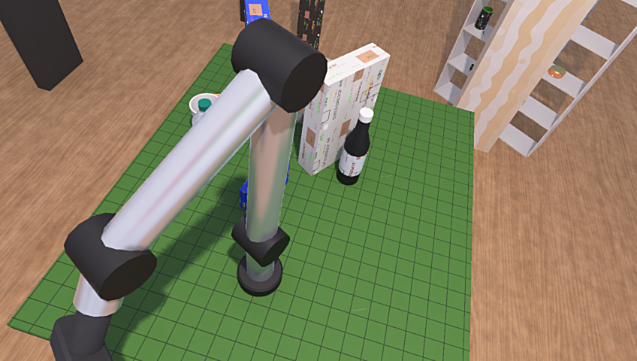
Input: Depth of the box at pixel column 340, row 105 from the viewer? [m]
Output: about 0.870 meters
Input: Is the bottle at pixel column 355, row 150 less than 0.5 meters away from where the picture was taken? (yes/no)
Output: no
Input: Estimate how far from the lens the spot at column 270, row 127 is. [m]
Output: about 0.459 meters
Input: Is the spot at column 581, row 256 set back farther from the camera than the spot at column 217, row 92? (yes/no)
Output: yes
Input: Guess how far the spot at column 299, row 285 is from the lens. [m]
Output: about 0.834 meters
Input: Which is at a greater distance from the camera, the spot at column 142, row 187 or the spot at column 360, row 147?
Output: the spot at column 360, row 147
